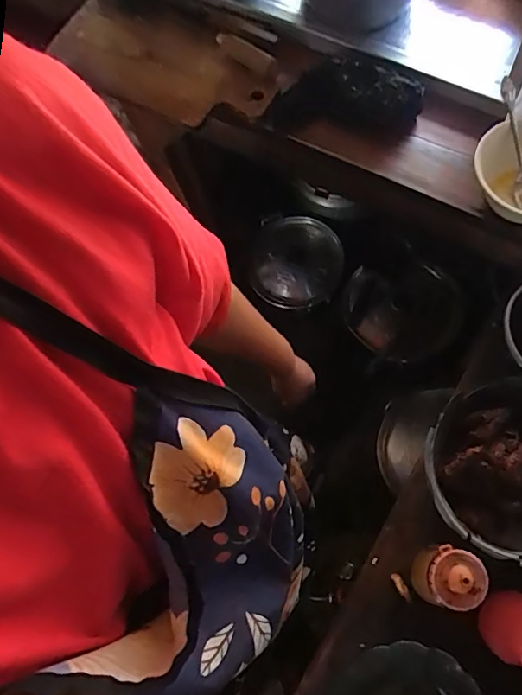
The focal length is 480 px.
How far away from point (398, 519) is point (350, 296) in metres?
0.77

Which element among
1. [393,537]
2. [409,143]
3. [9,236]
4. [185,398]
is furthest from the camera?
[409,143]

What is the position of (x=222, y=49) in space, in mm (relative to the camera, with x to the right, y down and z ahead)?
(-49, -444, 789)

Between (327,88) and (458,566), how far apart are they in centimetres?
67.5

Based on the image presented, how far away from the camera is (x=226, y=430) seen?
0.30 meters

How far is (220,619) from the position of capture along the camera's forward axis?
327mm

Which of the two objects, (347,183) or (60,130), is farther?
(347,183)

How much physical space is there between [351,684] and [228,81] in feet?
2.76

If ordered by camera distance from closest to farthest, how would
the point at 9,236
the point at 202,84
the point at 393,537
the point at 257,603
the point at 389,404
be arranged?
the point at 9,236 → the point at 257,603 → the point at 393,537 → the point at 202,84 → the point at 389,404

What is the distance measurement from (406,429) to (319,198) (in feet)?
2.19

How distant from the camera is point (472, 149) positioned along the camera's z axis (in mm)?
674

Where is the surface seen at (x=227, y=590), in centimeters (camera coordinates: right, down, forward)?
(-2.2, 17.2, 33.5)

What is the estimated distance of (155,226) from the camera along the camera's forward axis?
26.9 centimetres

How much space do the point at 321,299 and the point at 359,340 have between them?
15.8 cm

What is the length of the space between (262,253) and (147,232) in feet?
3.79

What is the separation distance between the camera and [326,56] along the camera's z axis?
2.399ft

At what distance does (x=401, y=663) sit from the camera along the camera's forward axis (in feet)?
1.73

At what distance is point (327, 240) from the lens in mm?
1426

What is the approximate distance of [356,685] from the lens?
53.5 centimetres

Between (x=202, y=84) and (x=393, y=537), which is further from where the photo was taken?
(x=202, y=84)

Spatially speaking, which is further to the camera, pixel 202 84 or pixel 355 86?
pixel 202 84

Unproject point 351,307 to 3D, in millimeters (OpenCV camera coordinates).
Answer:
(246, -104, 1275)

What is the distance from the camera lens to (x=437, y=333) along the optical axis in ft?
3.75
